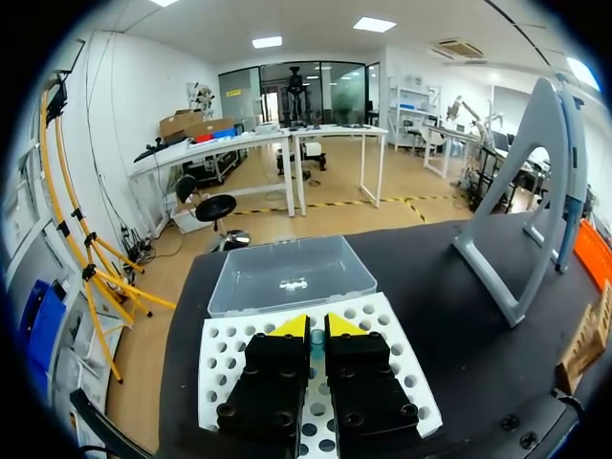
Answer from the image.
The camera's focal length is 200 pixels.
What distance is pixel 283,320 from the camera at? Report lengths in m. roughly 0.121 m
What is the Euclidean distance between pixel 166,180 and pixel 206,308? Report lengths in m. roughly 2.770 m
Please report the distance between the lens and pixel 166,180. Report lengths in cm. roughly 207.0 cm
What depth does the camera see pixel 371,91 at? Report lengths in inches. roughly 172.6 in
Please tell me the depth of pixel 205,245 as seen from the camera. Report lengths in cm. roughly 154.0 cm
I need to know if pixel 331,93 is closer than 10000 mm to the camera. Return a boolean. true
